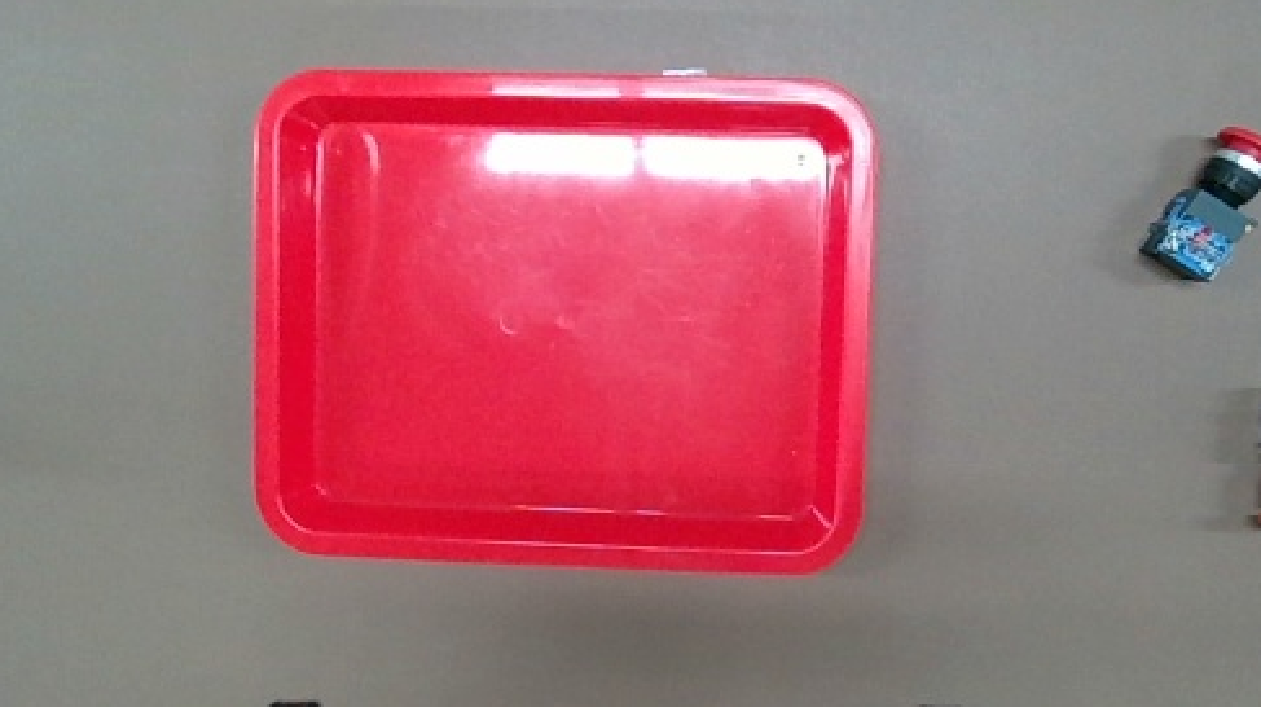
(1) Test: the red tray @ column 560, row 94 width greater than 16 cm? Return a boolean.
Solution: True
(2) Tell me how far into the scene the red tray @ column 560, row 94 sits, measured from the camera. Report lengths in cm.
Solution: 52.7 cm
